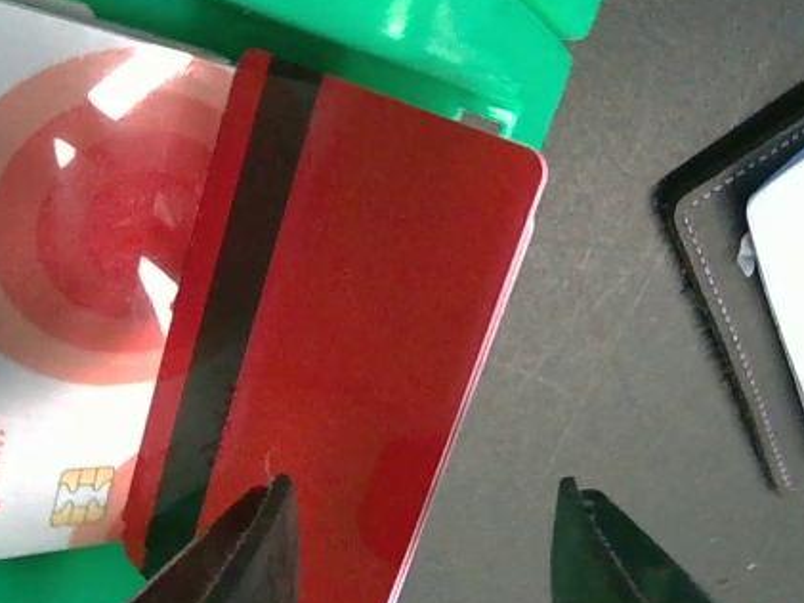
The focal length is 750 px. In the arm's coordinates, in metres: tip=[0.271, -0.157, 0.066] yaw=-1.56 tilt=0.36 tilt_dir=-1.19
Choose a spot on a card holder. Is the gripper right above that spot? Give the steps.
Card holder: pixel (701, 195)
Where the gripper would land: (426, 526)
Error right in the image ≈ 0.079 m
Error up in the image ≈ 0.026 m
Image right, in the arm's axes = (cos(yaw), sin(yaw)) = (cos(-1.56), sin(-1.56)) = (0.011, -1.000)
Image up, in the arm's axes = (-sin(yaw), cos(yaw)) = (1.000, 0.011)
Move = error right · image right + error up · image up = 0.079 · (0.011, -1.000) + 0.026 · (1.000, 0.011) = (0.027, -0.079) m
Goal = tip + move = (0.271, -0.157) + (0.027, -0.079) = (0.298, -0.236) m
Length of the move = √(0.027² + (-0.079)²) = 0.083 m
Lined up (within 0.02 m)? 0.083 ≥ 0.02, so no
